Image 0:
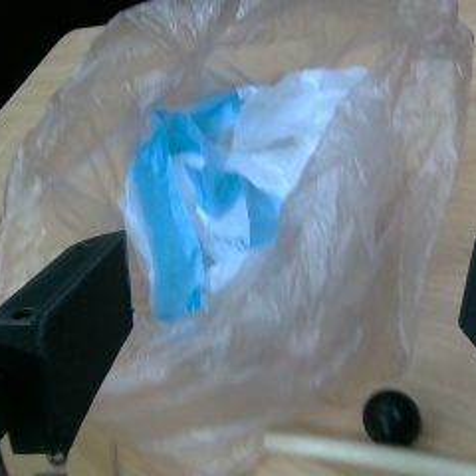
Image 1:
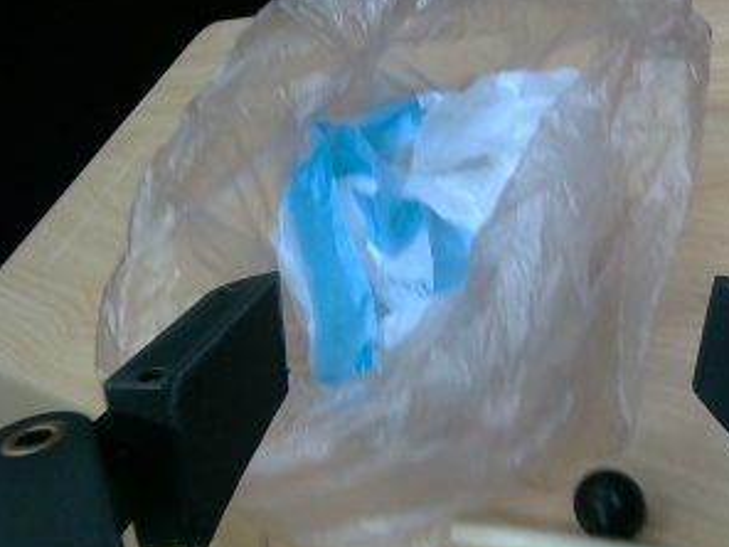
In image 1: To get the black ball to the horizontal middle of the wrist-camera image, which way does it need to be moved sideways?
left
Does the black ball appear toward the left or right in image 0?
right
